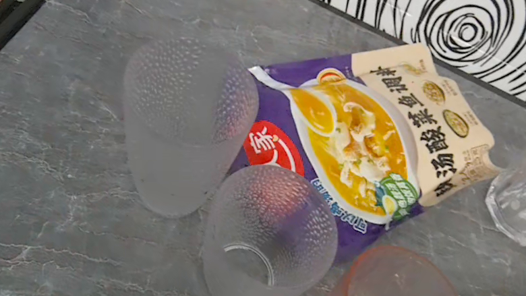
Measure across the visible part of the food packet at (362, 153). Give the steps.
Actual size: about 15.6 cm
Edge pixels: (308, 61), (401, 220)
Size in the image = sqrt((401 - 308)^2 + (220 - 61)^2) = 184 px
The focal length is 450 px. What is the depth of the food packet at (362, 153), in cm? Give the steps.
Depth = focal length * actual size / size in the image = 450 * 15.6 / 184 = 38.2 cm
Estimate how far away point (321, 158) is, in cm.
36.9
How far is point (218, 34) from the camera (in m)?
0.424
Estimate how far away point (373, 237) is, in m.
0.354
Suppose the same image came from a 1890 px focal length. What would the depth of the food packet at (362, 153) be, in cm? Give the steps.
Depth = focal length * actual size / size in the image = 1890 * 15.6 / 184 = 160.2 cm
